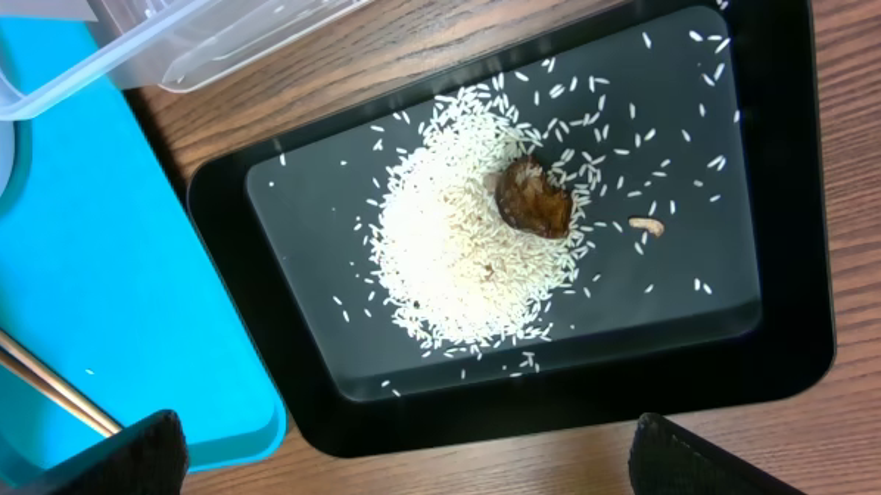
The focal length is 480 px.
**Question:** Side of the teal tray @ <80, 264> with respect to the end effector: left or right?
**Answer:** left

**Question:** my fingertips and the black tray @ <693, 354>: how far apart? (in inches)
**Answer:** 9

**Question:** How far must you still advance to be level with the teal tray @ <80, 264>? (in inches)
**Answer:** 9

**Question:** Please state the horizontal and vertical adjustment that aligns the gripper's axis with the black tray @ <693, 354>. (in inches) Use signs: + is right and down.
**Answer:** (6, 3)

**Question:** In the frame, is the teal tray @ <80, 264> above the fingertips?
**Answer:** yes

